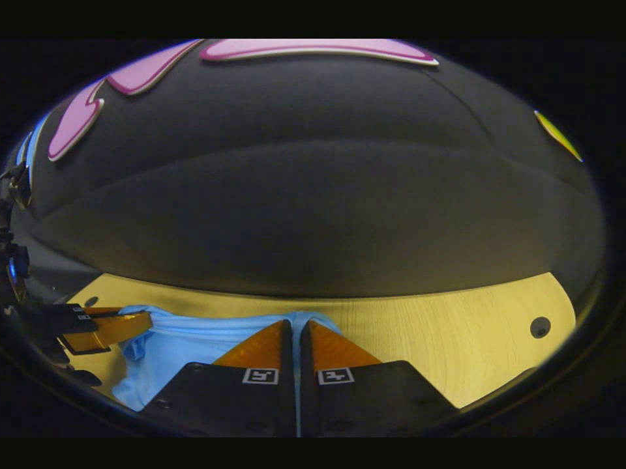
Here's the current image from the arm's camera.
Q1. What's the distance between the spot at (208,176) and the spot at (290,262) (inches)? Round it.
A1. 6 in

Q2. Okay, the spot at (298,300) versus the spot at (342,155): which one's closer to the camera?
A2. the spot at (342,155)

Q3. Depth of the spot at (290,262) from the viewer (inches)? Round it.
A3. 9 in

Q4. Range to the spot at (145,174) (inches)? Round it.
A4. 5 in

